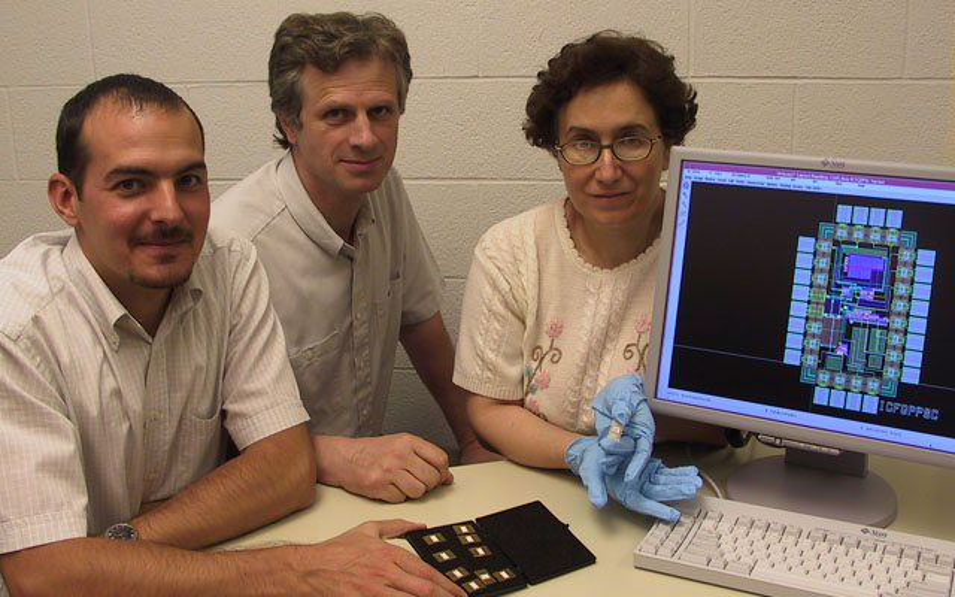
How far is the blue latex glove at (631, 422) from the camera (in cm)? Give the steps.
Opposite edges: (612, 379), (639, 478)
Physical size ≈ 14.4 cm
Size in pixels = √((639 - 612)² + (478 - 379)²) = 103 px
Focal length ≈ 870 px
Depth = focal length · physical size / size in pixels = 870 · 14.4 / 103 = 121.6 cm
